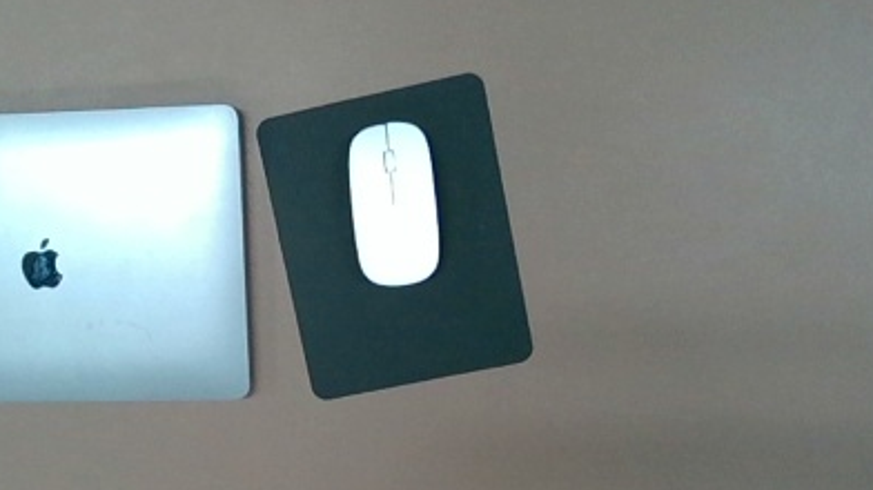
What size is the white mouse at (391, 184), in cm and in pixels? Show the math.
Actual size ≈ 11.3 cm
Edges: (385, 123), (402, 287)
Size in pixels = sqrt((402 - 385)^2 + (287 - 123)^2) = 165 px
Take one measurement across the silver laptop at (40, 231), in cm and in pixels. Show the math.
Actual size ≈ 20.9 cm
Edges: (35, 115), (48, 400)
Size in pixels = sqrt((48 - 35)^2 + (400 - 115)^2) = 285 px
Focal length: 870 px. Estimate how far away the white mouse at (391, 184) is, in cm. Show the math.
Depth = focal length * actual size / size in pixels = 870 * 11.3 / 165 = 59.6 cm
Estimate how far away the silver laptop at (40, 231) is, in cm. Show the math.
Depth = focal length * actual size / size in pixels = 870 * 20.9 / 285 = 63.8 cm
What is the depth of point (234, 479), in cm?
65.5
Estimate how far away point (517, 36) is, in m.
0.597
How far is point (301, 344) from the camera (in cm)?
63.7
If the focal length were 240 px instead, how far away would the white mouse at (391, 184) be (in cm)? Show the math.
Depth = focal length * actual size / size in pixels = 240 * 11.3 / 165 = 16.4 cm
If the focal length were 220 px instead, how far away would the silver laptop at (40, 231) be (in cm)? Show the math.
Depth = focal length * actual size / size in pixels = 220 * 20.9 / 285 = 16.1 cm
